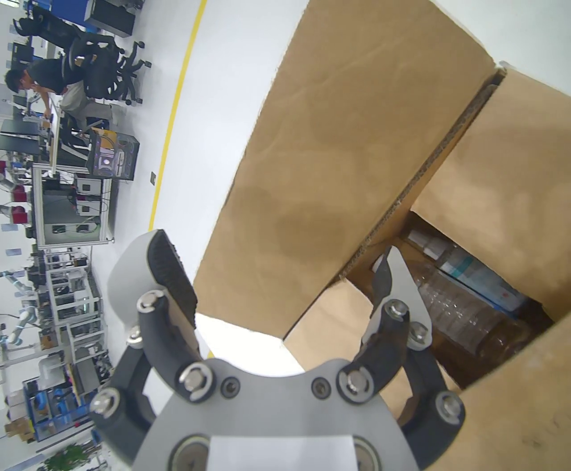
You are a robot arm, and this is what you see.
Find the distance between the spot at (135, 140) and the spot at (101, 339). In centimetres, please. -> 369 centimeters
Measure the straight-line distance from the spot at (142, 66) to the spot at (84, 92). In centimetres, please. -> 75 centimeters
Please determine whether the spot at (142, 66) is closer to the camera than the spot at (101, 339). (Y/N) -> Y
distance from camera to the spot at (84, 92), in centimetres? -> 217 centimeters
The spot at (245, 8) is it farther from camera than the spot at (135, 140)? (Y/N) -> N
